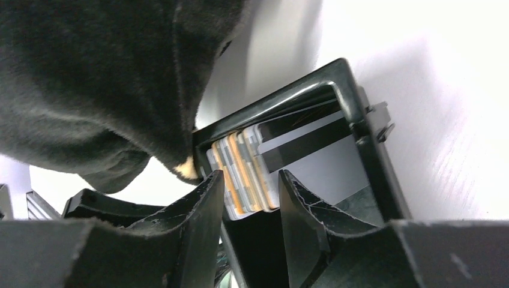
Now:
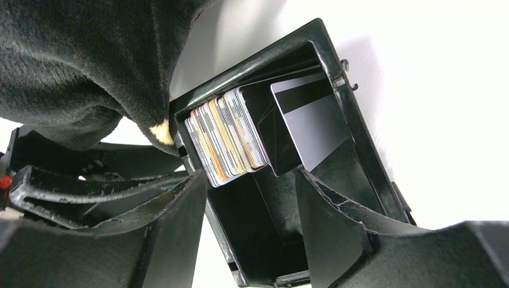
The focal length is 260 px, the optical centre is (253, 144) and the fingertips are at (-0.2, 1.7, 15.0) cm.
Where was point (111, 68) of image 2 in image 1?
[132, 121]
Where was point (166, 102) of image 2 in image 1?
[188, 140]
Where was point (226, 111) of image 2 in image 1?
[245, 147]
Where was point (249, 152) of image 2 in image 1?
[266, 192]
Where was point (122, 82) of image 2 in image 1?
[143, 132]
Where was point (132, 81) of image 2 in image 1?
[152, 129]
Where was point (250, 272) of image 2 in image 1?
out of view
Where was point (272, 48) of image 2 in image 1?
[292, 88]
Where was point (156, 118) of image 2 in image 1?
[179, 158]
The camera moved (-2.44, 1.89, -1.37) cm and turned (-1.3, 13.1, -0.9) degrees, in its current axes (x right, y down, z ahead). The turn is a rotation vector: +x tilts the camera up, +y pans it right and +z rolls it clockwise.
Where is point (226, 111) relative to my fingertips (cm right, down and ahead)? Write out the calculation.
Same point in image 1: (245, 147)
Lens distortion: small
Without the rotation = (245, 147) rotated by (1.3, -13.1, 0.9) degrees = (184, 140)
Disparity in x = 184 − 226 = -42 px
Pixels from centre = 184 − 253 = -69 px
Depth = (focal length × move right − pixels from centre × move ahead) ÷ disparity = (260 × (-2.44) − (-69) × (-1.37)) ÷ (-42) = (-634.4 − 94.53) ÷ (-42) = -728.93 ÷ (-42) = 17.4 cm
Right of the camera = (x − centre x) × depth ÷ focal length = (226 − 253) × 17.4 ÷ 260 = -1.8 cm
Down from the camera = (y − centre y) × depth ÷ focal length = (111 − 144) × 17.4 ÷ 260 = -2.2 cm
From the fingertips = (right, down, depth) − fingertips = (-1.8, -2.2, 17.4) − (-0.2, 1.7, 15.0) = (-1.6, -3.9, 2.4) cm
Would the fingertips close on that exact spot? no
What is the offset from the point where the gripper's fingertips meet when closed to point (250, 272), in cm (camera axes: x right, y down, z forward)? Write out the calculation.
Same point in image 1: out of view, so can't triangulate
Depth ≈ 20.0 cm
Right of the camera = (x − centre x) × depth ÷ focal length = (250 − 253) × 20.0 ÷ 260 = -0.2 cm
Down from the camera = (y − centre y) × depth ÷ focal length = (272 − 144) × 20.0 ÷ 260 = 9.8 cm
From the fingertips = (right, down, depth) − fingertips = (-0.2, 9.8, 20.0) − (-0.2, 1.7, 15.0) = (0.0, 8.1, 5.0) cm
Would the fingertips close on that exact spot? no
